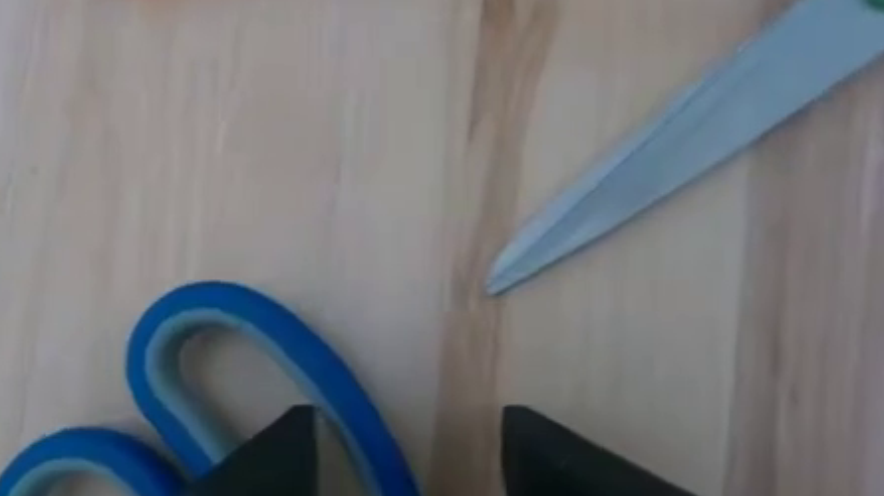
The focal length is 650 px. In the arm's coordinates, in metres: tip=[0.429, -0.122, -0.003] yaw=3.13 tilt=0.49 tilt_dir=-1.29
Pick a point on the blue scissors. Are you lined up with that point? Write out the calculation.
Blue scissors: at (398, 495)
Where the gripper would land: (412, 436)
Gap right in the image ≈ -0.002 m
Gap up in the image ≈ -0.009 m
Image right, in the arm's axes = (cos(yaw), sin(yaw)) = (cos(3.13), sin(3.13)) = (-1.000, 0.012)
Image up, in the arm's axes = (-sin(yaw), cos(yaw)) = (-0.012, -1.000)
Move = gap right · image right + gap up · image up = -0.002 · (-1.000, 0.012) + (-0.009) · (-0.012, -1.000) = (0.002, 0.009) m
New position = tip + move = (0.429, -0.122) + (0.002, 0.009) = (0.431, -0.113) m
Length of the move = √(0.002² + 0.009²) = 0.009 m
Lined up (within 0.02 m)? 0.009 < 0.02, so yes
